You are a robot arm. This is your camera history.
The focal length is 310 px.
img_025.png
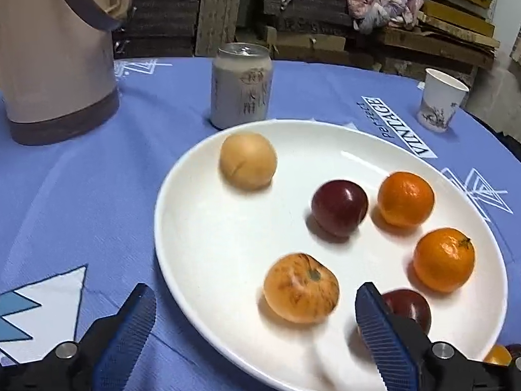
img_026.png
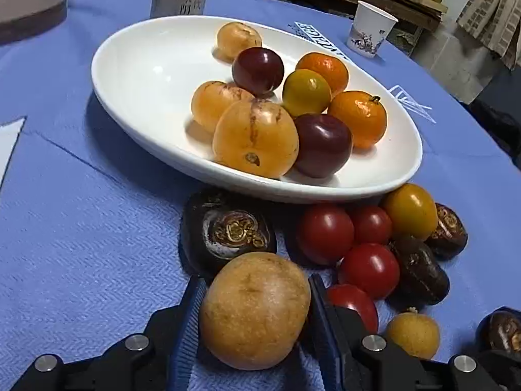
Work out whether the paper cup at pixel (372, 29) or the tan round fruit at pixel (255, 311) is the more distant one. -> The paper cup.
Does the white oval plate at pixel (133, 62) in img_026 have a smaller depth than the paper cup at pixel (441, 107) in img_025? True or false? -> True.
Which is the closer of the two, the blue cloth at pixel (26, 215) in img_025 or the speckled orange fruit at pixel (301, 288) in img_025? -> The speckled orange fruit.
